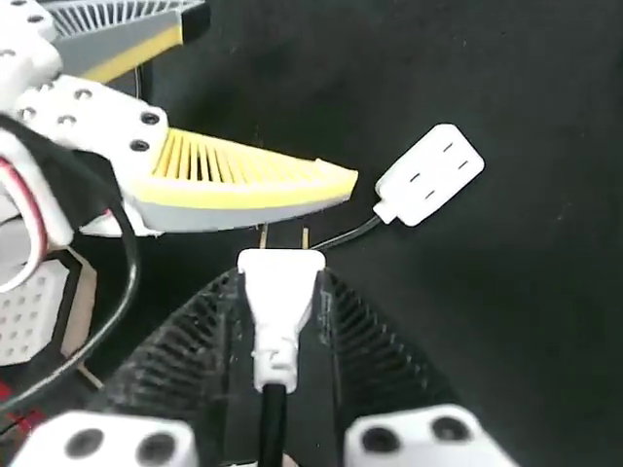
Where along the depth axis is the surface at (x=271, y=261), counting from the camera?
Answer:
Close to 13.5 centimetres.
how far the white outlet socket @ (x=431, y=173) from the surface at (x=271, y=261)
Answer:
Best guess: 12.1 centimetres.
I'm checking: the white outlet socket @ (x=431, y=173) further than 11 centimetres from the camera?
Answer:
yep
Figure out whether the white two-prong plug @ (x=279, y=277) or the surface at (x=402, y=205) is nearer the camera.
Answer:
That would be the white two-prong plug @ (x=279, y=277).
what is distance of the surface at (x=496, y=339) to the camera
Answer:
Close to 26.4 centimetres.
What's the distance from my viewpoint to the surface at (x=526, y=171)?
Answer:
24.2 centimetres, roughly.
Which is farther from the spot the photo was taken from, the surface at (x=283, y=209) or the surface at (x=513, y=255)?
Answer:
Farther: the surface at (x=513, y=255)
